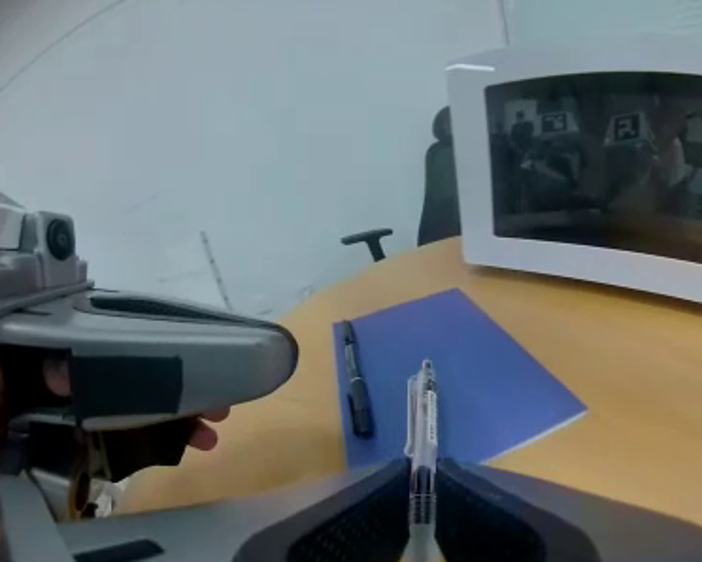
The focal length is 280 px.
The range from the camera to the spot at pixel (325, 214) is 56.8 inches.
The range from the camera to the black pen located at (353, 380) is 8.3 inches.
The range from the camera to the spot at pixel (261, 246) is 58.1 inches.
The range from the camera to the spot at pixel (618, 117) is 6.4 inches.
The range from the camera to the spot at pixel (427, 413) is 5.0 inches.
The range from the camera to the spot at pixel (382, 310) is 12.6 inches.
